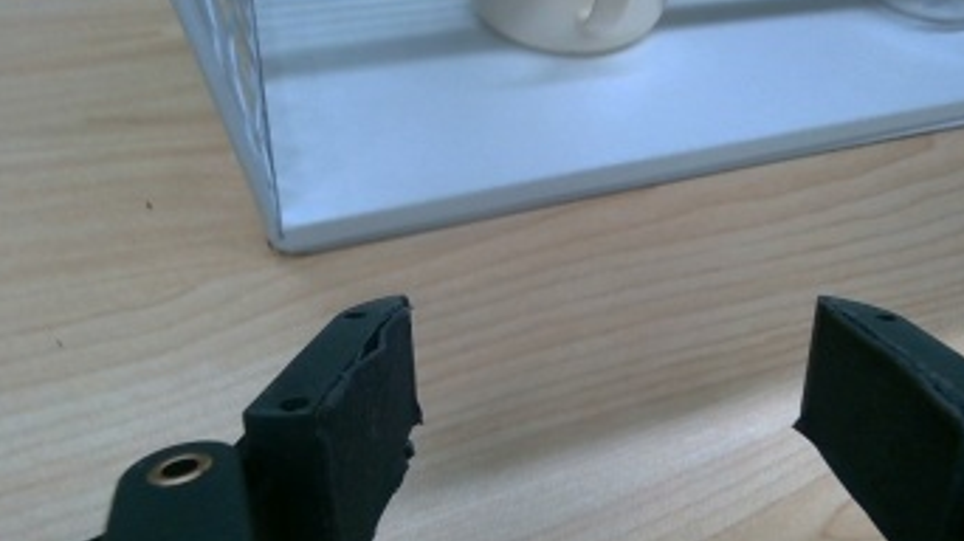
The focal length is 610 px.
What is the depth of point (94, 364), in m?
0.166
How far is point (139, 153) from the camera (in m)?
0.218
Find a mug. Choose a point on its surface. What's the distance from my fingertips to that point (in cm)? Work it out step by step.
Where the fingertips would meet: pixel (602, 342), depth ≈ 11.4 cm
Mug: pixel (573, 4), depth ≈ 22.4 cm
Ahead = object depth − fingertip depth = 22.4 − 11.4 = 11.0 cm
Right of the fingertips ≈ -0.1 cm
Down from the fingertips ≈ -11.7 cm
Straight-line distance = √(ahead² + right² + down²) = √(11.0² + (-0.1)² + (-11.7)²) = 16.1 cm
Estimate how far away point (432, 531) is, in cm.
14.7
